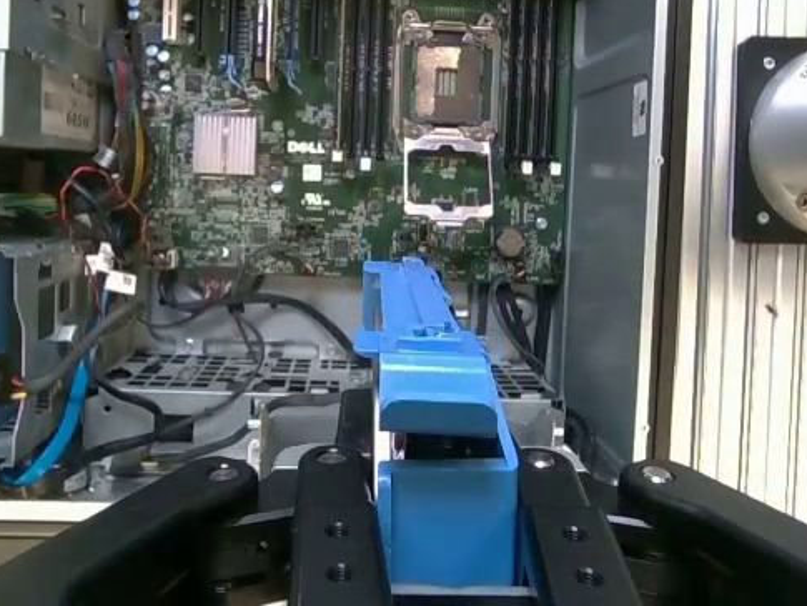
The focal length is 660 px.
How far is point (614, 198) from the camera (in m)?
0.401
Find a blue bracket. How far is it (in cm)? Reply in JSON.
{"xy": [448, 510], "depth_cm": 10.5}
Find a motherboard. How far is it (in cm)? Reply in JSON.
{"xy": [355, 49], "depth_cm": 47.9}
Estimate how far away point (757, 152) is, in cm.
51.1
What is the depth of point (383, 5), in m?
0.477
